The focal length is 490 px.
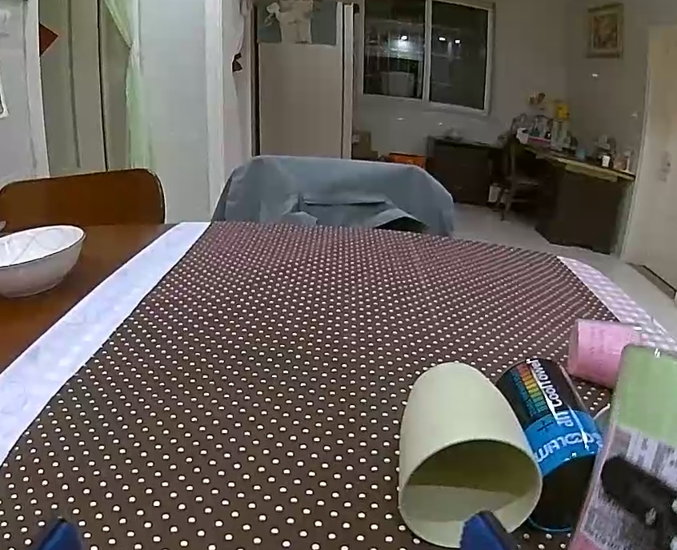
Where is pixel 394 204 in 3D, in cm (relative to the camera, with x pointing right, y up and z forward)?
(12.3, 15.5, 106.2)

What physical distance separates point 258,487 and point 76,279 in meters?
0.448

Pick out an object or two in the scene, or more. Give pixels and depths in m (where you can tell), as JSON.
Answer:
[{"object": "blue-black can", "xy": [552, 417], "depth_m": 0.274}, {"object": "cream cup", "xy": [465, 465], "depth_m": 0.295}, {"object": "white bowl", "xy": [23, 257]}]

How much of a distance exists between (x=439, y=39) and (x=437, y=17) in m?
0.256

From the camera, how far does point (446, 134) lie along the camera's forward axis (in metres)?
5.062

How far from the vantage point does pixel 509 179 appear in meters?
4.469

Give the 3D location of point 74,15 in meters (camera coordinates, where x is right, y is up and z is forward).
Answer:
(-1.169, 1.335, 1.895)

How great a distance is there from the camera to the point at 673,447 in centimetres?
16.0

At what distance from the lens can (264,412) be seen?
351 mm

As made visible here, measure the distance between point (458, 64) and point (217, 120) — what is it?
11.433 ft

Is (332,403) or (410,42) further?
(410,42)

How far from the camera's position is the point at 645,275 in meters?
3.535

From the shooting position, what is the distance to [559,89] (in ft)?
15.740

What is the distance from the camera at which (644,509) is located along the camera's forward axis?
0.490 feet

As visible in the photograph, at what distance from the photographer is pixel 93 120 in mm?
2115

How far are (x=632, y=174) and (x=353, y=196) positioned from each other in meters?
3.642

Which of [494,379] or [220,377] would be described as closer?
[220,377]

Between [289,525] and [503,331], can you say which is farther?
[503,331]
